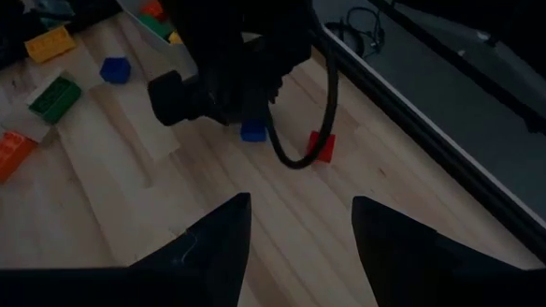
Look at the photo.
Along the optical axis, what's the offset from pixel (301, 238) to pixel (52, 171)?
2.2 inches

How much is the distance from pixel (301, 238) to pixel (491, 114)?
55.3 inches

Which is the far one, pixel (434, 242) or pixel (537, 110)?
pixel (537, 110)

From the camera, how far is pixel (101, 56)?
19.4 inches

Quick one: how much further out is pixel (491, 114) than pixel (109, 151)?
36.7 inches

Distance between pixel (109, 151) and pixel (101, 56) please
7.1 inches

